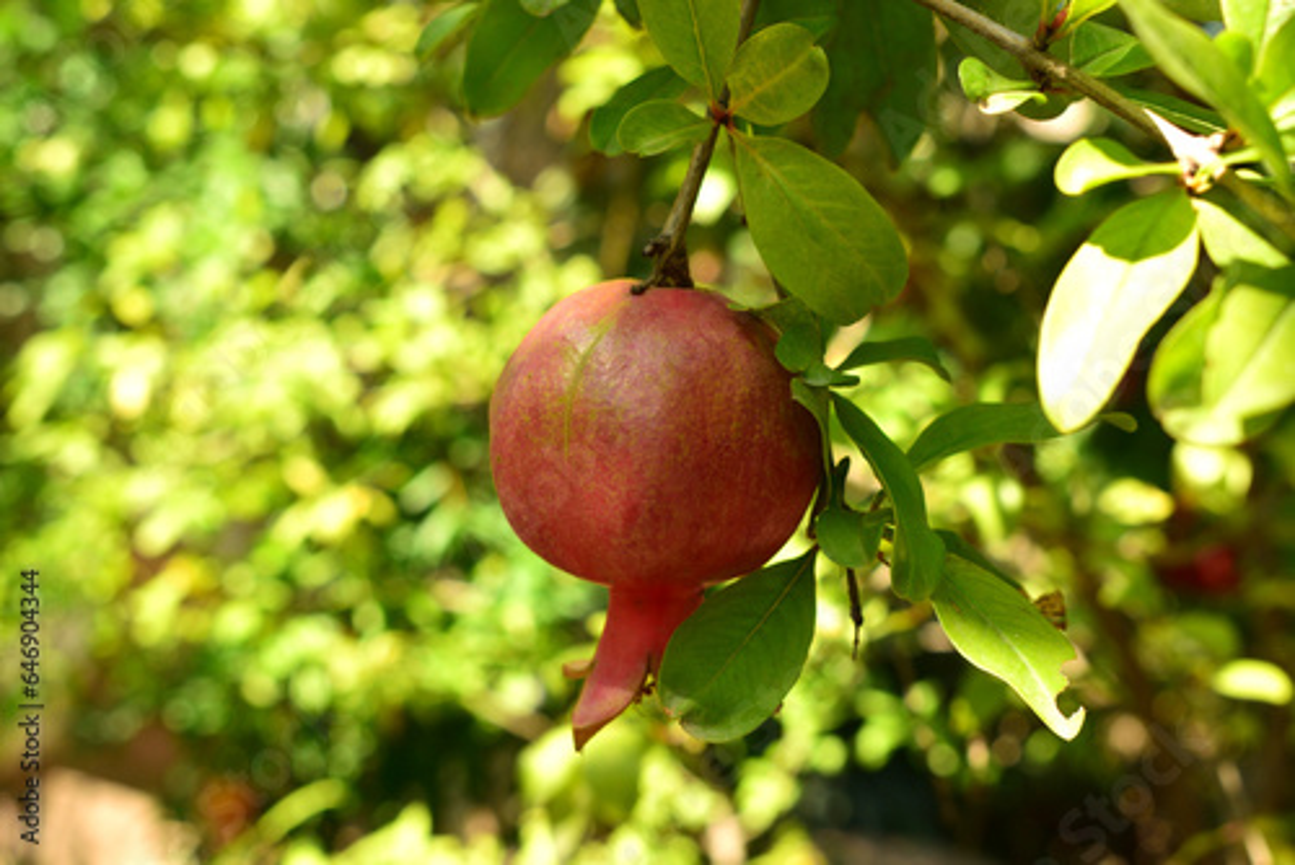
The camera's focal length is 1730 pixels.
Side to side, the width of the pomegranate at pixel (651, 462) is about 7.9 centimeters.
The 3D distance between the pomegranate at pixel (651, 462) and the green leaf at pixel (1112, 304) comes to 11.2 centimeters.
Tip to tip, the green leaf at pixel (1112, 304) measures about 5.4 centimeters.
